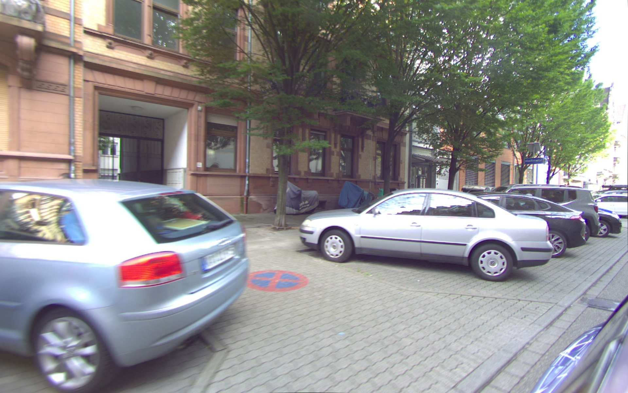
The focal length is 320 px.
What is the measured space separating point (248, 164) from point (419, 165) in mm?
12908

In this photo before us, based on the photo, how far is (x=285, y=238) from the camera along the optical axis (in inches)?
315

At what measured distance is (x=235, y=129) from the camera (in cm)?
1265

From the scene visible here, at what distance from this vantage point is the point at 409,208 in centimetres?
725

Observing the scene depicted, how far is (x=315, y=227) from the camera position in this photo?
6.37 meters

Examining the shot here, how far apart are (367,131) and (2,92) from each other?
1401 centimetres

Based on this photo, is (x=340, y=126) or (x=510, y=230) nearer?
(x=510, y=230)

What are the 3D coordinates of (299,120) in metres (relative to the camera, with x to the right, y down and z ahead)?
(-0.27, -1.74, 8.14)

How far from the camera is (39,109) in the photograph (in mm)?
8539

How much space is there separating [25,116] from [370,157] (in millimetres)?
13852

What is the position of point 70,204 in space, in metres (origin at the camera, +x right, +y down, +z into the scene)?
(-1.73, 0.08, 2.35)

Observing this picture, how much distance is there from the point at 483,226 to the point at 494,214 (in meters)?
0.26

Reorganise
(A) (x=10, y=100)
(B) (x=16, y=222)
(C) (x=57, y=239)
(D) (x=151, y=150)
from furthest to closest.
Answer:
(D) (x=151, y=150)
(A) (x=10, y=100)
(B) (x=16, y=222)
(C) (x=57, y=239)

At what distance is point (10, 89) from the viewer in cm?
820

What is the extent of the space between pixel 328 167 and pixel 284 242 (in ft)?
27.5

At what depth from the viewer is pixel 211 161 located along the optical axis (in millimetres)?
17210

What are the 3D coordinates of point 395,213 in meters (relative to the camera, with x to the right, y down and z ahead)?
(1.57, 0.37, 5.95)

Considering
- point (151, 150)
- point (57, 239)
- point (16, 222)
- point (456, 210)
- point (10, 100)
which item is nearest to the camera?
point (57, 239)

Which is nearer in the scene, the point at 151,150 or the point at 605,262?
the point at 605,262

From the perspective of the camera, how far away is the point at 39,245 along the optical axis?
2.32 meters

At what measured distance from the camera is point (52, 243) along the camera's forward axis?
2.34 meters

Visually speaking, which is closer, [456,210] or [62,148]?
[456,210]

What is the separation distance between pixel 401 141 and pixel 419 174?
123 inches
